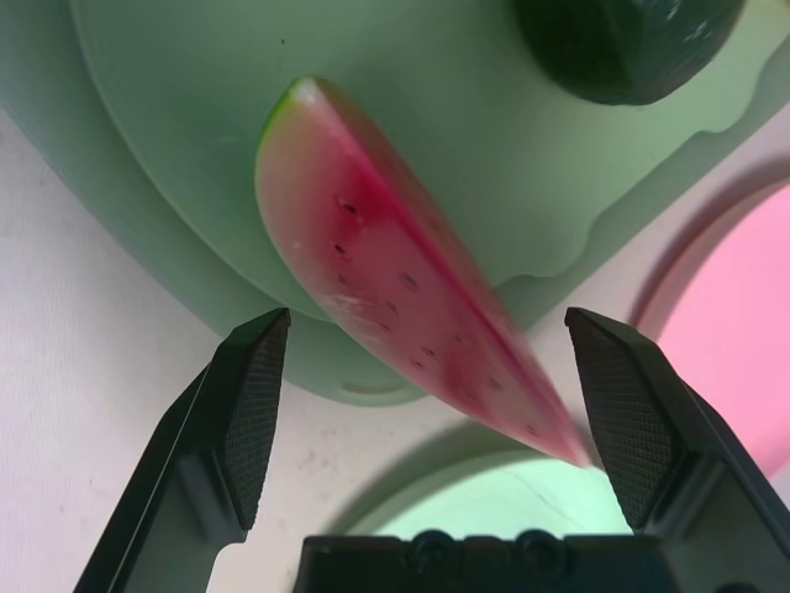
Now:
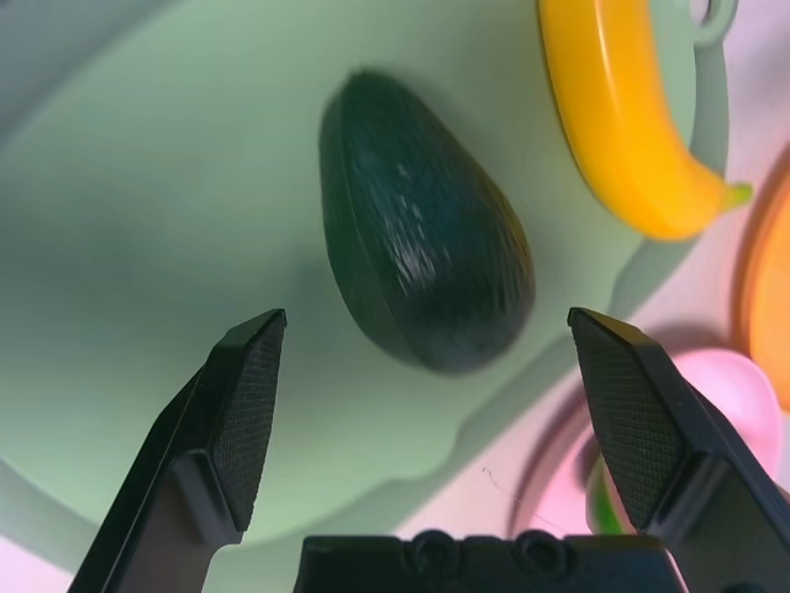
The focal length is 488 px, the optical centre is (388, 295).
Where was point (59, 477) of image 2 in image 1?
[212, 222]
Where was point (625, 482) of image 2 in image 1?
on the gripper
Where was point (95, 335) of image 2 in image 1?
[254, 49]
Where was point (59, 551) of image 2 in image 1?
[208, 311]
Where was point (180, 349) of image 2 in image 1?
[339, 80]
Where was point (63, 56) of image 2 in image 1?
out of view
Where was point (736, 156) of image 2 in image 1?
out of view
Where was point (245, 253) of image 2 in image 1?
out of view
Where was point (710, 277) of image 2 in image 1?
out of view
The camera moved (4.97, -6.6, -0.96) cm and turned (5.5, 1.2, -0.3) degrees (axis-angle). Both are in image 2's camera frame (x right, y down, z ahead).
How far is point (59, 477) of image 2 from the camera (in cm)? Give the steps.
In image 1: (212, 222)
Lens distortion: small
Without the rotation = (212, 222) rotated by (-5.5, -1.2, 0.3) degrees = (202, 268)
Disparity in y = 268 - 477 = -209 px
Pixels from centre = 268 - 295 = -27 px
Depth = (focal length * move down - pixels from centre * move ahead) / disparity = (488 * (-6.6) - (-27) * (-0.96)) / (-209) = (-3220.8 - 25.92) / (-209) = -3246.72 / (-209) = 15.5 cm
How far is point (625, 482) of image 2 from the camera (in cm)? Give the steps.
In image 1: it moves with the camera, so can't triangulate
Depth ≈ 9.4 cm
